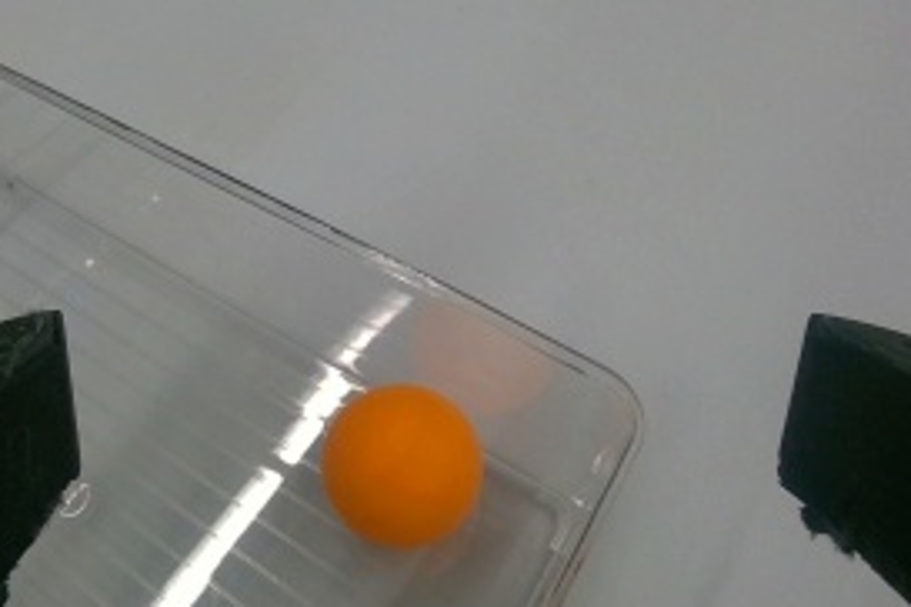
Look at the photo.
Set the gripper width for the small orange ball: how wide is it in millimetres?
41
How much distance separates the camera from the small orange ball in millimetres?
171
